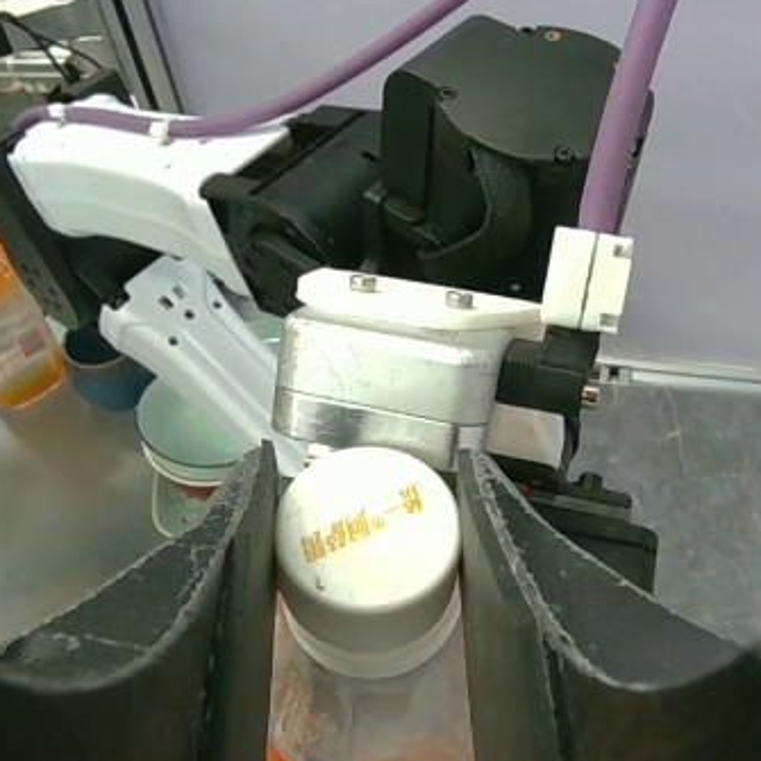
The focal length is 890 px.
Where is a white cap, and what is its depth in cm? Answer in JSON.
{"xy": [371, 514], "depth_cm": 12.4}
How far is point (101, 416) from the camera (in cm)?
78.2
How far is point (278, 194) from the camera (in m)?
0.31
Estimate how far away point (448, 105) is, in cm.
22.9
